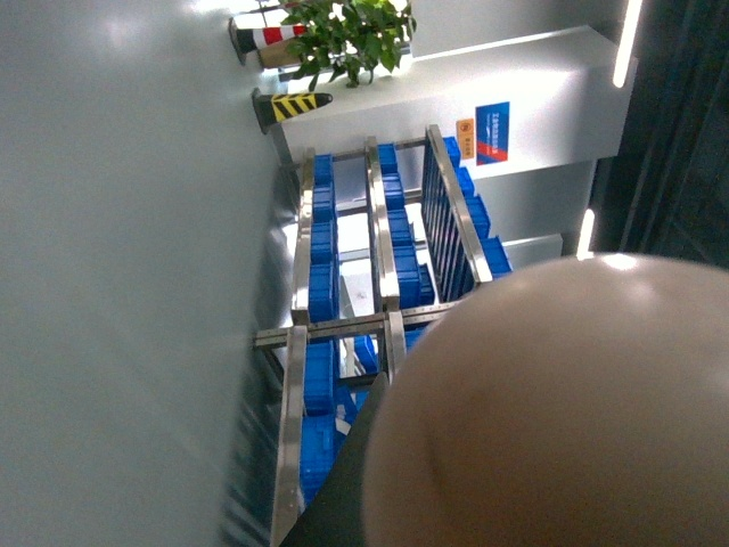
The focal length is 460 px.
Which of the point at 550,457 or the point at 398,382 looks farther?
the point at 398,382

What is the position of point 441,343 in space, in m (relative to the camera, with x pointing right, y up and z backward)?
(0.012, -0.011, -0.088)

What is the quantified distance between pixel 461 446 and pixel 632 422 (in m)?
0.03

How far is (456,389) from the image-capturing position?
0.08 m

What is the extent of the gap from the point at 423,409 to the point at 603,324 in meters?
0.03

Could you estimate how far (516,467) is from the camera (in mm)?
69

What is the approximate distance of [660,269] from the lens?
0.276 ft

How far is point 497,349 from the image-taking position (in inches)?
3.15

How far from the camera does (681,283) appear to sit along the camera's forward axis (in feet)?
0.26

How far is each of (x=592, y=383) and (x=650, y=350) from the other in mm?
11

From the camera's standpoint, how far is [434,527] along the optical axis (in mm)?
75

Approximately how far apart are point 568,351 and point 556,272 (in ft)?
0.06

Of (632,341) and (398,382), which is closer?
(632,341)

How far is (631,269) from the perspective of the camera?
8.4 cm

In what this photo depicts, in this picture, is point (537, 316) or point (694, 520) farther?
point (537, 316)

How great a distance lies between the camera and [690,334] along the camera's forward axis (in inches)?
2.79

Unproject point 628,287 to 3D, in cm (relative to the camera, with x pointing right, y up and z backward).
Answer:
(4.4, -0.1, -8.0)

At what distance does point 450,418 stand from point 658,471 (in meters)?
0.03

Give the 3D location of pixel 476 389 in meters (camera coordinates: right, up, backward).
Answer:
(0.017, -0.018, -0.078)

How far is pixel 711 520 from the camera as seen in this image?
0.06 metres
